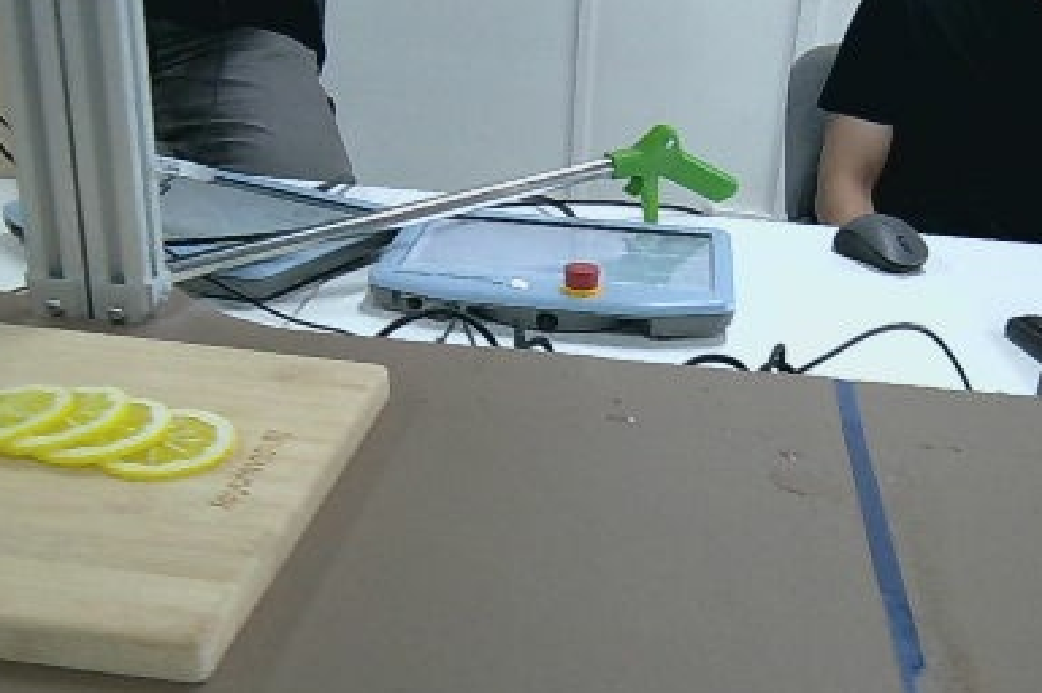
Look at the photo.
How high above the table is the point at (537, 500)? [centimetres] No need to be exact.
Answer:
0 centimeters.
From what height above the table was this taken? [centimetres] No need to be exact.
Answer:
26 centimeters.
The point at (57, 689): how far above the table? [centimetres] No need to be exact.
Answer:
0 centimeters.
